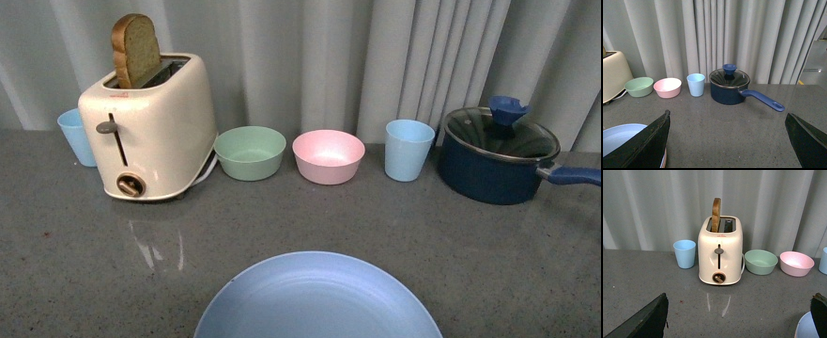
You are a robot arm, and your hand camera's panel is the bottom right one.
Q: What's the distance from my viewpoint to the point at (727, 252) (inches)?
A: 18.4 in
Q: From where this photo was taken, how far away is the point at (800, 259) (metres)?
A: 0.644 m
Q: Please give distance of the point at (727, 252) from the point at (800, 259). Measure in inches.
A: 13.5 in
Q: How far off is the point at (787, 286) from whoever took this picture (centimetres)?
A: 54.9 cm
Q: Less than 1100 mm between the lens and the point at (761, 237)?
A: Yes
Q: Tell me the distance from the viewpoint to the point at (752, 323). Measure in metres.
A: 0.418 m
